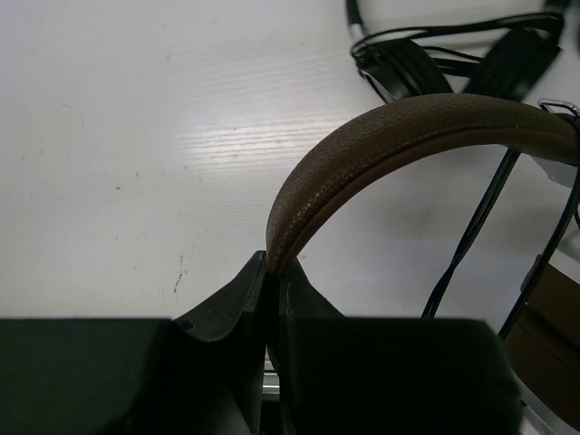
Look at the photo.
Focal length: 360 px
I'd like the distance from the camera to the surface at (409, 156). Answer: Approx. 10.1 cm.
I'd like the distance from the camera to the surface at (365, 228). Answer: Approx. 30.6 cm.
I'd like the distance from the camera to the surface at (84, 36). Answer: Approx. 32.1 cm.
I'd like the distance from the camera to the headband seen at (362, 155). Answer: Approx. 10.3 cm.
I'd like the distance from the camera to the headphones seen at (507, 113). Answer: Approx. 10.3 cm.
